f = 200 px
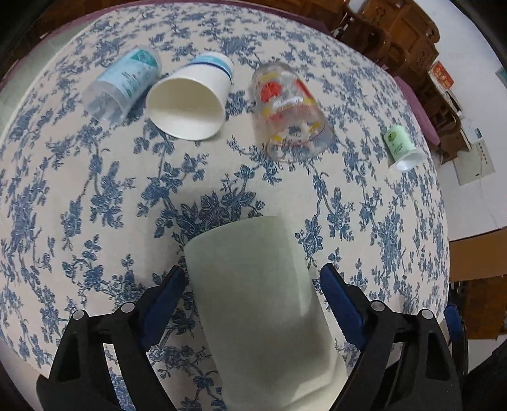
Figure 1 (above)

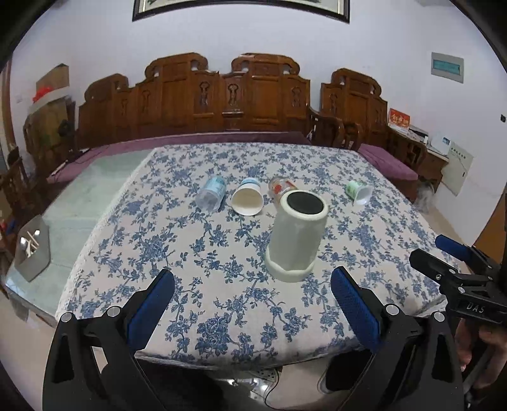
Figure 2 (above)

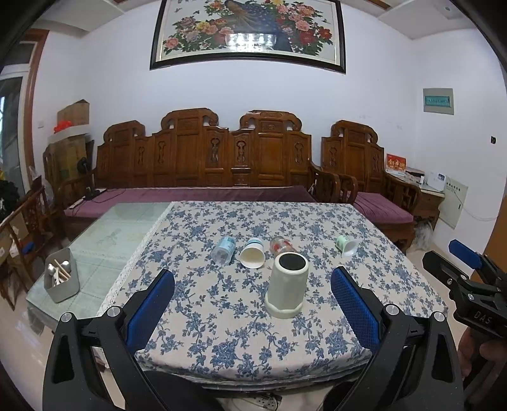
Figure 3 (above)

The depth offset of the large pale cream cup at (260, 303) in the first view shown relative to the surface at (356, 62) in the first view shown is -0.26 m.
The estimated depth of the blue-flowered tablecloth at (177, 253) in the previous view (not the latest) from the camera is 0.35 m.
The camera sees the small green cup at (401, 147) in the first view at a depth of 0.23 m.
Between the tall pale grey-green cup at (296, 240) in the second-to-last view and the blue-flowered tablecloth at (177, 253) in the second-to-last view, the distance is 0.22 m.
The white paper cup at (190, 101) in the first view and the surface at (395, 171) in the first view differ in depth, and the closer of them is the white paper cup at (190, 101) in the first view.
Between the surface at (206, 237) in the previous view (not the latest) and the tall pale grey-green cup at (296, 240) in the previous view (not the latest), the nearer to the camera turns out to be the tall pale grey-green cup at (296, 240) in the previous view (not the latest).
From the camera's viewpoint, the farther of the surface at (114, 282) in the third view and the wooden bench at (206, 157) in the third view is the wooden bench at (206, 157) in the third view.
